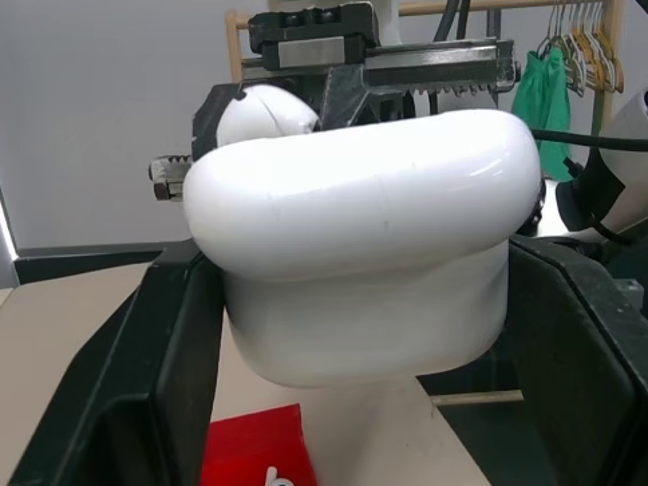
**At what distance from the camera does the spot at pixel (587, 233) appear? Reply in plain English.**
From where the picture was taken, the spot at pixel (587, 233) is about 334 millimetres away.

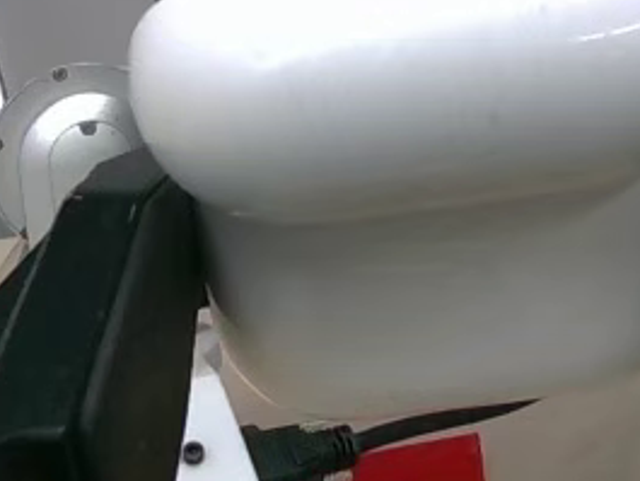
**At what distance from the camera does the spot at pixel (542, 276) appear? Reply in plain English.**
From where the picture was taken, the spot at pixel (542, 276) is about 90 millimetres away.

